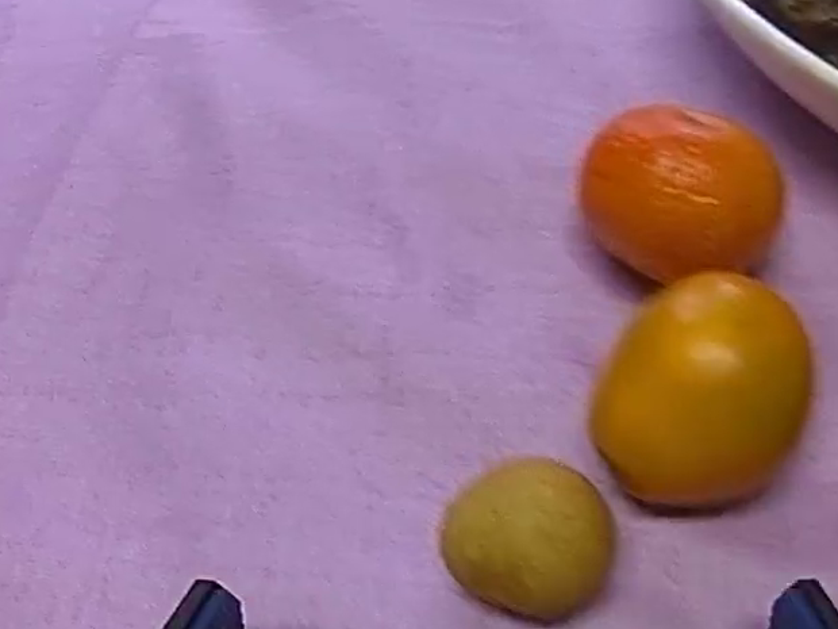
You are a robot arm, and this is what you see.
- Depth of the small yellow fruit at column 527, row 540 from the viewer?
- 12.3 cm
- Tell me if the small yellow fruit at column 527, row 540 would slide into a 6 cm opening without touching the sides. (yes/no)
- Yes
